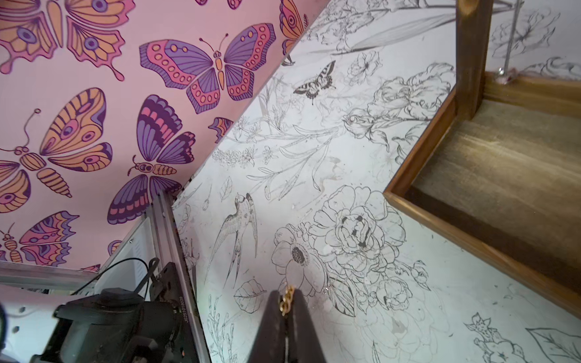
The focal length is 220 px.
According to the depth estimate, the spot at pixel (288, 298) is 95 mm from the camera.
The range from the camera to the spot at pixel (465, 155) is 237 mm.
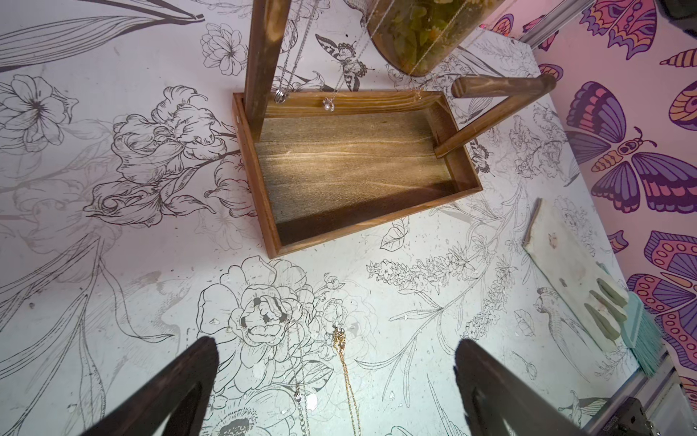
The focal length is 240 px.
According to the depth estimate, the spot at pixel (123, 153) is 215 mm from the camera.
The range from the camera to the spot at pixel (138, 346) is 187 mm.
